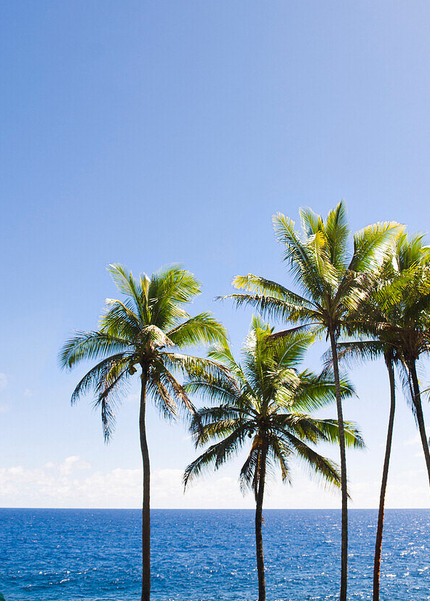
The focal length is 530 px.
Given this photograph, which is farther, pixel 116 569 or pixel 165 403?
pixel 116 569

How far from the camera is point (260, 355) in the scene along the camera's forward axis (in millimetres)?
18970

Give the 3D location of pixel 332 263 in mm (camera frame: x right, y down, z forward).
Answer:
(4100, -1291, 18272)

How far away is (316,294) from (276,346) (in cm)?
302

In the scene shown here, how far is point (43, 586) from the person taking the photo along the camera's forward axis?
1648 inches

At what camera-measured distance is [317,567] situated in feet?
176

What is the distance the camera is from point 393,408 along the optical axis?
18.2 meters

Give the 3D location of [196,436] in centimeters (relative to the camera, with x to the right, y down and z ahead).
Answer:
(-65, 470, 1841)

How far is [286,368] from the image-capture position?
63.0ft

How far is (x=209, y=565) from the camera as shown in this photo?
180ft

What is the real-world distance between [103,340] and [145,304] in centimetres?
192

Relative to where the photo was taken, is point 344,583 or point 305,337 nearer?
point 344,583

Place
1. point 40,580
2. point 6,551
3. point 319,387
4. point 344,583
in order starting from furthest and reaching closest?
point 6,551 > point 40,580 > point 319,387 > point 344,583

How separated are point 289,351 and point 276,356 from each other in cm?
57

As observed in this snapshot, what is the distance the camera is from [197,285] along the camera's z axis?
18.6 meters

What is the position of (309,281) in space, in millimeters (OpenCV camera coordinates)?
(3147, -631, 17502)

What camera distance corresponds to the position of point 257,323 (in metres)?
20.6

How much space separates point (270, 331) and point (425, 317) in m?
5.90

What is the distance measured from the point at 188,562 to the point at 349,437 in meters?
44.6

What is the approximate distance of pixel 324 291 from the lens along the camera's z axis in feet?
56.6

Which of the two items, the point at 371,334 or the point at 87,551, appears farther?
the point at 87,551

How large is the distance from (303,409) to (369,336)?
4298 mm

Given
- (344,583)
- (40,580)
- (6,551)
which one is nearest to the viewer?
(344,583)
